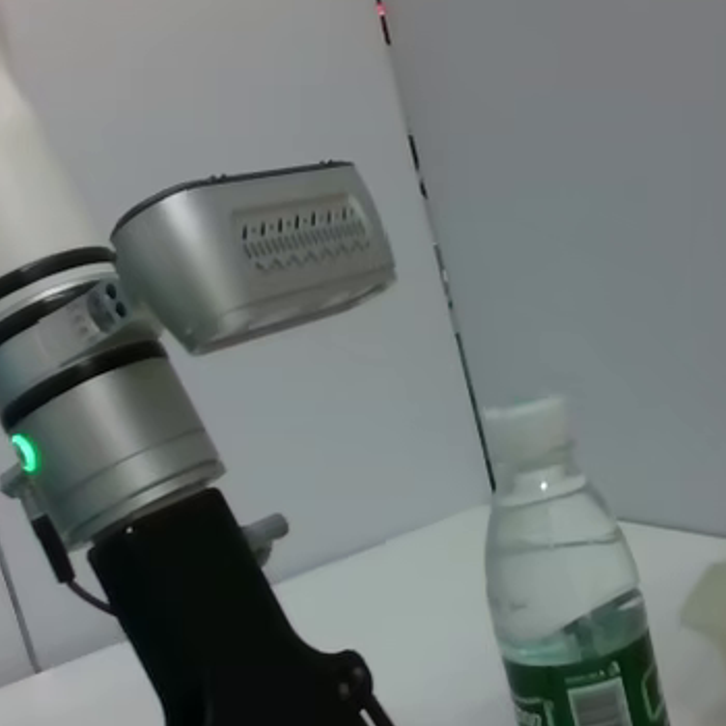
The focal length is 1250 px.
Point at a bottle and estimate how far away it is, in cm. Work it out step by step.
Pixel: (563, 577)
Edge pixels: (497, 644), (646, 614)
Size in pixels = √((646 − 497)² + (644 − 614)²) = 152 px
Actual size ≈ 5.9 cm
Depth = focal length × actual size / size in pixels = 1250 × 5.9 / 152 = 48.5 cm
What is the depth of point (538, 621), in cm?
47.7
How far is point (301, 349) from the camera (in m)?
1.003
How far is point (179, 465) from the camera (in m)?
0.413
